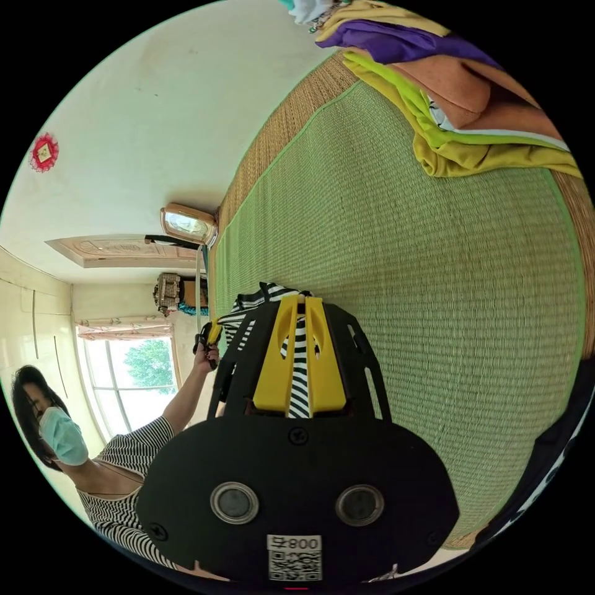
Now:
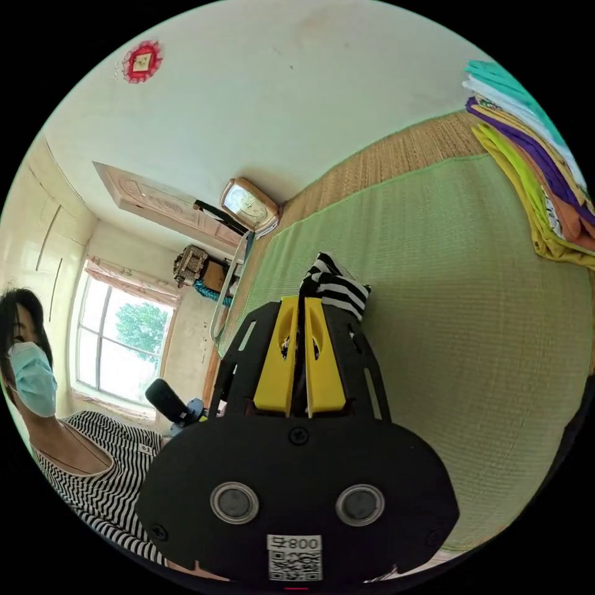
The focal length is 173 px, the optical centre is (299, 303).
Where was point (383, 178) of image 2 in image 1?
[270, 160]
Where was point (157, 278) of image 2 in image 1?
[144, 315]
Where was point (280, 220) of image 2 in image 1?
[218, 228]
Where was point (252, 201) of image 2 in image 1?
[188, 220]
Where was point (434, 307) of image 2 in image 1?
[316, 289]
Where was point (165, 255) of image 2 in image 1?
[144, 291]
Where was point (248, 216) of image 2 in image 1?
[193, 233]
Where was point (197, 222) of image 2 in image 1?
[157, 252]
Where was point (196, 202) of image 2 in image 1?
[146, 237]
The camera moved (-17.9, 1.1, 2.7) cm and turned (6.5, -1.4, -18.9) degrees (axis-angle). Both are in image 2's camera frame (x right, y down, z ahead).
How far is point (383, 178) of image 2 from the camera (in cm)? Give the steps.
Match in image 1: (270, 160)
Lens distortion: too large to triangulate
Depth ~ 37.5 cm
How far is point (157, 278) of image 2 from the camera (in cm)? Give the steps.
Match in image 1: (144, 315)
Lens distortion: too large to triangulate
Depth ~ 227.0 cm
